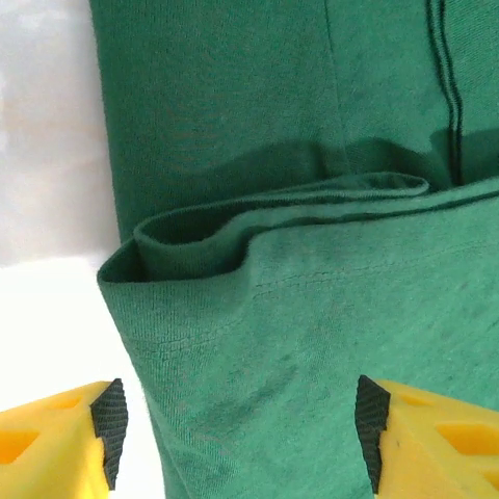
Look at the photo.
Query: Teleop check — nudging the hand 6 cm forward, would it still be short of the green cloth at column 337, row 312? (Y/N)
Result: N
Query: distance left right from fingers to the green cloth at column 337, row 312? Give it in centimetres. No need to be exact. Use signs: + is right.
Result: 3
